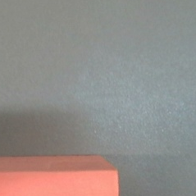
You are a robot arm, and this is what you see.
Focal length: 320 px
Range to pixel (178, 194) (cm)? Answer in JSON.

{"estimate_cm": 17.7}

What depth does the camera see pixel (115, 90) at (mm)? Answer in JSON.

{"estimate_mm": 177}

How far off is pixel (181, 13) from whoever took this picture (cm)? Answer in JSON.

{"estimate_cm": 18.4}

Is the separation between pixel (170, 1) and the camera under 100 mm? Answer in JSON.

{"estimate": false}

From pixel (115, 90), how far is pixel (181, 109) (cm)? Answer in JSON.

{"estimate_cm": 3.8}

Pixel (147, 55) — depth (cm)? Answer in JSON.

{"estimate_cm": 18.0}

